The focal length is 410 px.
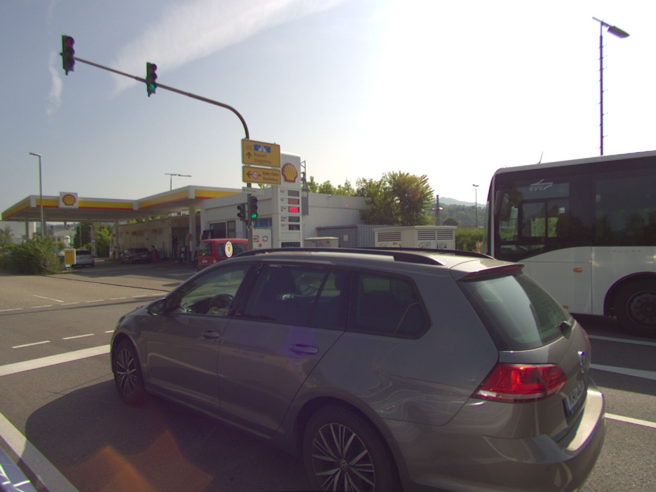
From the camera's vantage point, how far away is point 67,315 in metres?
8.87

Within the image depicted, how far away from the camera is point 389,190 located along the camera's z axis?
2529 cm

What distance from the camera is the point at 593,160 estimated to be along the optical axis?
713cm

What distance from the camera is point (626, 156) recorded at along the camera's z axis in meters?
6.91

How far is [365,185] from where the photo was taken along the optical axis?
2812cm

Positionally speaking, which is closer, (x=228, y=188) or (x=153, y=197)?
(x=228, y=188)

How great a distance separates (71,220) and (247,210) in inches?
1344

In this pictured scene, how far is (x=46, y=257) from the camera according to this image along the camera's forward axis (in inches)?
1037

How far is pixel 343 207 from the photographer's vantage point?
25.0 m

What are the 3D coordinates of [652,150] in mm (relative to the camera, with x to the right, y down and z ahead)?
(5149, -1482, 6705)

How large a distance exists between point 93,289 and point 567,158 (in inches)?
616

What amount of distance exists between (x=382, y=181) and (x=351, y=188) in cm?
335

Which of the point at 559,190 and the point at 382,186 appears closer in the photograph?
the point at 559,190

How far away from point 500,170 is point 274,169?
30.9ft

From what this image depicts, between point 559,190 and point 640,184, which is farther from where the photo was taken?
point 640,184

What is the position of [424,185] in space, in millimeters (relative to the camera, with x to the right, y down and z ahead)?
(5702, -3463, 24425)

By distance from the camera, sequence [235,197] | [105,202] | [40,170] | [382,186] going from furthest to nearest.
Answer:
[105,202]
[40,170]
[382,186]
[235,197]

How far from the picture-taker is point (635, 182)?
8500 millimetres

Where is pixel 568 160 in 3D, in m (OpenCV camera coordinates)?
(4.24, -1.47, 7.40)

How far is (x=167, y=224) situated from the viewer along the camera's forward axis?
37600mm

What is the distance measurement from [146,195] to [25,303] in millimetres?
22516

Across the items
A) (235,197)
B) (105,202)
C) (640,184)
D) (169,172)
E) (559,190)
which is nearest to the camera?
(559,190)

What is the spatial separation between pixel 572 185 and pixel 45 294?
49.7 ft
